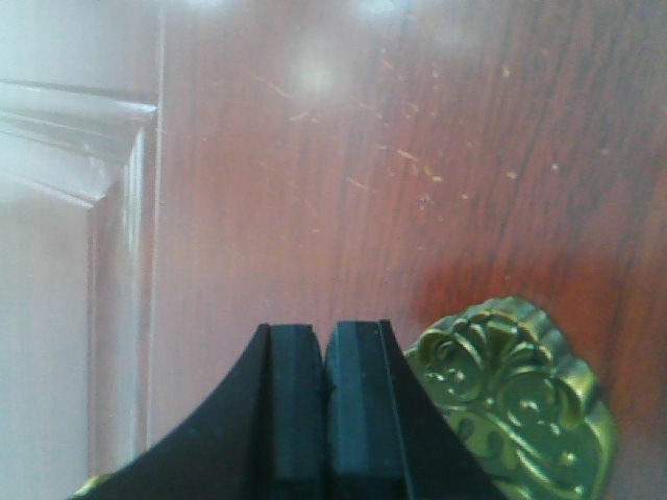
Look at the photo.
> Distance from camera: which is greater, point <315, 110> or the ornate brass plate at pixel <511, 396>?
point <315, 110>
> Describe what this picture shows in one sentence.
A dark two-fingered gripper is in front of a scratched reddish-brown panelled wooden surface, next to an ornate brass-coloured plate with scrollwork.
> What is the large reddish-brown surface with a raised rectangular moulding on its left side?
A wooden panelled door
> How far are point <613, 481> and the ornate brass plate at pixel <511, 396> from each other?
0.027 meters
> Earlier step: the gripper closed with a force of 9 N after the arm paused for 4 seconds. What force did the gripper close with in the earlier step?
9 N
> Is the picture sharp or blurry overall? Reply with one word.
Blurry
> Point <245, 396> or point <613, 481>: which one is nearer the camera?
point <245, 396>
